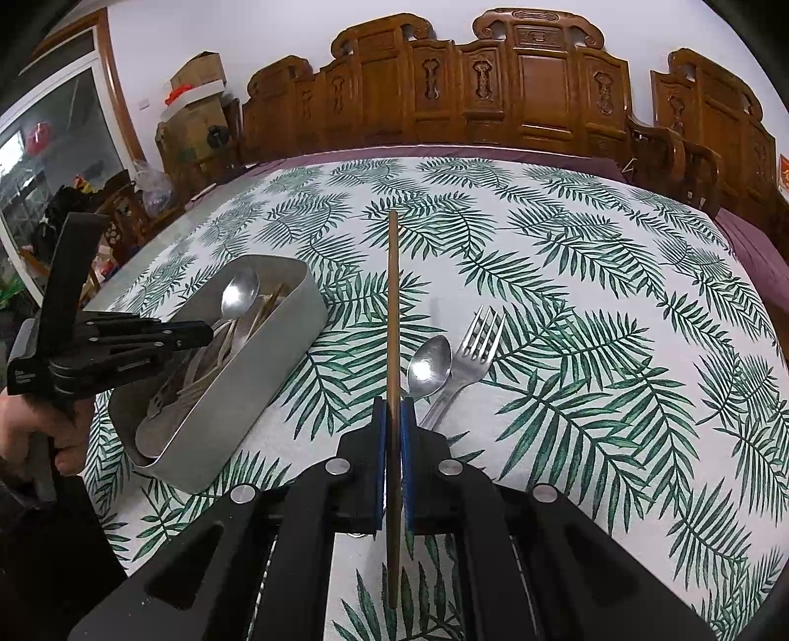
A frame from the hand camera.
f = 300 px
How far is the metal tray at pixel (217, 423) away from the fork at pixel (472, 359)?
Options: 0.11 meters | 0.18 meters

0.18 meters

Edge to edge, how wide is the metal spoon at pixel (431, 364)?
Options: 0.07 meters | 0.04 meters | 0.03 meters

0.03 meters

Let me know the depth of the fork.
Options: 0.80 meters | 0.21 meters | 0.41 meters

0.21 meters

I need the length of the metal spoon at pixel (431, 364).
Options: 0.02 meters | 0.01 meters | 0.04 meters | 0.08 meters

0.04 meters

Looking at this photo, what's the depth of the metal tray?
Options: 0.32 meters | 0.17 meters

0.17 meters

